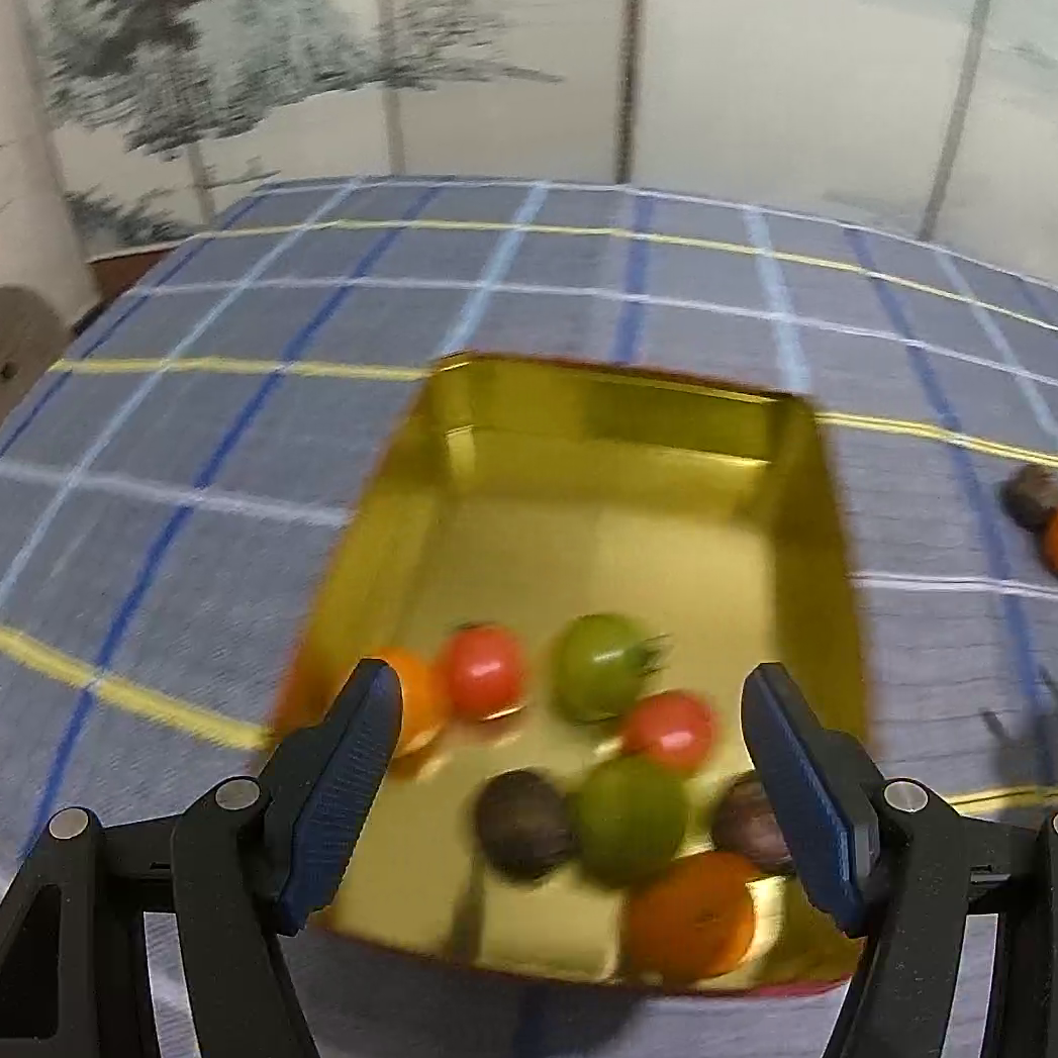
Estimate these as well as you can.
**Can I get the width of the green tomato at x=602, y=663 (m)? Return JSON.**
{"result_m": 0.03}

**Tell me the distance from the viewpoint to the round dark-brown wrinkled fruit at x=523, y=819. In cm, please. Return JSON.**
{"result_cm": 17}

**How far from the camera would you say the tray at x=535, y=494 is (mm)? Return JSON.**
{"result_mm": 281}

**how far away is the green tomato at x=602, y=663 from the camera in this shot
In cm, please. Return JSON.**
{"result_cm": 19}

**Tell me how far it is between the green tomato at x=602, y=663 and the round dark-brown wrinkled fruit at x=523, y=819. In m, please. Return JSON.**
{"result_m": 0.06}

